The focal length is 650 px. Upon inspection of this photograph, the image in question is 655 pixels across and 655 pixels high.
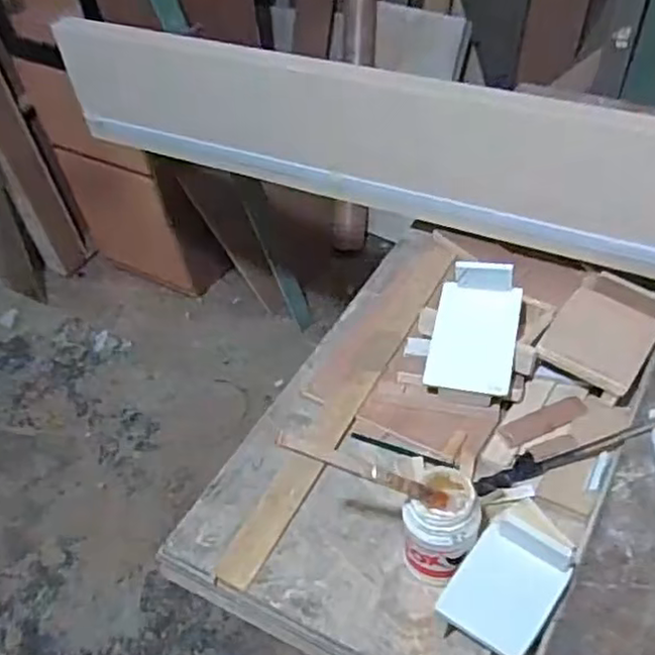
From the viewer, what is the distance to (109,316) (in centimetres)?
237.7

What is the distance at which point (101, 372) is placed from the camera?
2.127 m

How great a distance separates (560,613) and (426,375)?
33.0 centimetres

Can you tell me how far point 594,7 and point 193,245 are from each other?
4.879 feet

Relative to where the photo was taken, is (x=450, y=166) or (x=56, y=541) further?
(x=56, y=541)

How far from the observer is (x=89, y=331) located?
7.179 feet

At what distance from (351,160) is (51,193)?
53.22 inches

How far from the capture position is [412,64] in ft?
7.607

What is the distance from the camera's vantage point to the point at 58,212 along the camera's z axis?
2316mm

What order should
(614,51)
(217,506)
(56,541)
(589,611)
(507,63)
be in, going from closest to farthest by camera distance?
(589,611) → (217,506) → (56,541) → (614,51) → (507,63)

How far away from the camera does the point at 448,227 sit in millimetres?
1110

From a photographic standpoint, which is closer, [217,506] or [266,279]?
[217,506]

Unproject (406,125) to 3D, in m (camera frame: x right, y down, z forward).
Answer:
(0.144, -0.347, 1.270)

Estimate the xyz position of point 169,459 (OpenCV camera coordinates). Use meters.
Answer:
(-0.462, 0.399, 1.880)

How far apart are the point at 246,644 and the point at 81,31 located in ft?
4.136

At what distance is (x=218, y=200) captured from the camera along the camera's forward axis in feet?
7.060

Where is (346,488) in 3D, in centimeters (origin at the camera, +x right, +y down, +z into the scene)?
(2.4, 20.2, 77.5)

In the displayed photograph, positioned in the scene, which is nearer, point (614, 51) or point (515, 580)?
point (515, 580)

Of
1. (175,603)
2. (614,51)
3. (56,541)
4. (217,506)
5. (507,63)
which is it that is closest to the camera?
(217,506)

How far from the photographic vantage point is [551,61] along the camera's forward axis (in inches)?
93.76

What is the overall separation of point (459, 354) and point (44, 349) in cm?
172.6

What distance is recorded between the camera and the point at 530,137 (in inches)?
47.10

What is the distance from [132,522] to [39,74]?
51.95 inches
